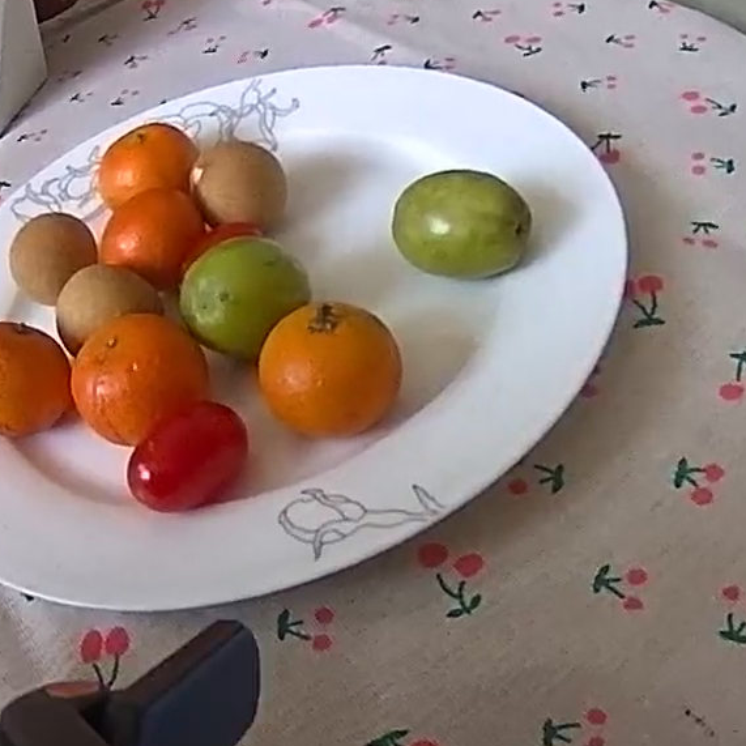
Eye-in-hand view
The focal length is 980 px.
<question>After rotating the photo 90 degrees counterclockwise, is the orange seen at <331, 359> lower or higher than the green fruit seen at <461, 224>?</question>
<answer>Lower.</answer>
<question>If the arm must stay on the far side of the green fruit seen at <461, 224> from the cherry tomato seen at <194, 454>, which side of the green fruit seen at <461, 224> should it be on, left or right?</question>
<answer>Right.</answer>
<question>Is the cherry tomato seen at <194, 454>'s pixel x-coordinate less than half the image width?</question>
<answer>Yes.</answer>
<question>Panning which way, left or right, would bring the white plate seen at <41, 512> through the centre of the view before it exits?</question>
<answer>Left.</answer>
